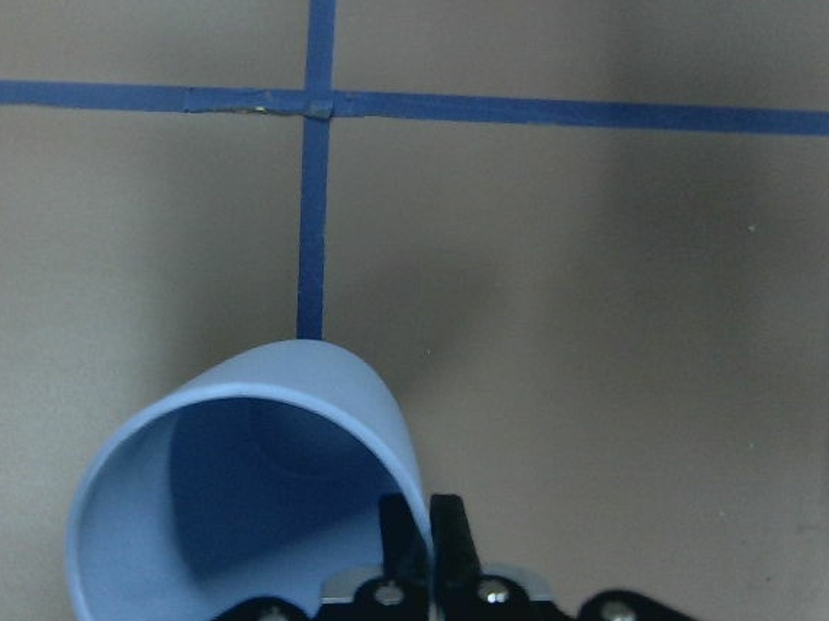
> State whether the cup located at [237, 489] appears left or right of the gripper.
Looks like left.
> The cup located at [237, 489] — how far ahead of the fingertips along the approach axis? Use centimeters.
That'd be 6.0 cm.
